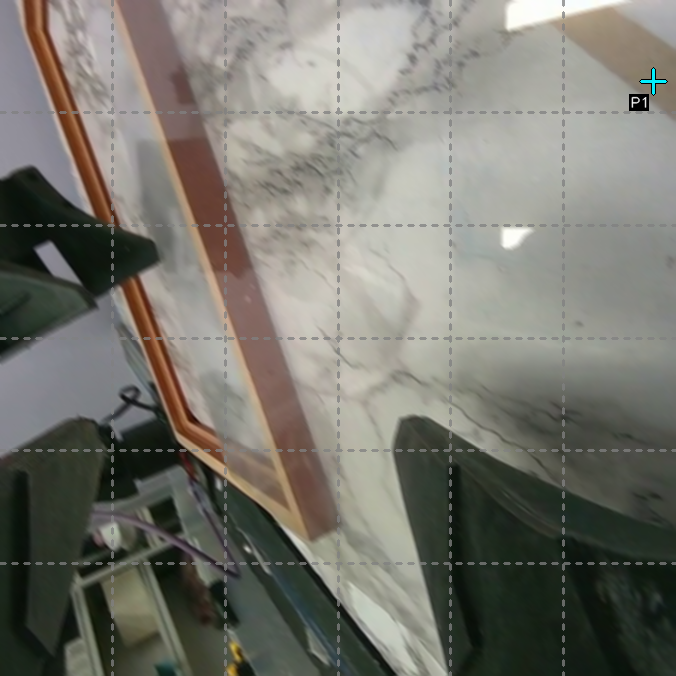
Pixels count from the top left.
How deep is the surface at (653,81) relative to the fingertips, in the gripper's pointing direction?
About 0.7 centimetres.
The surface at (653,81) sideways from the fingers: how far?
Right 6.6 centimetres.
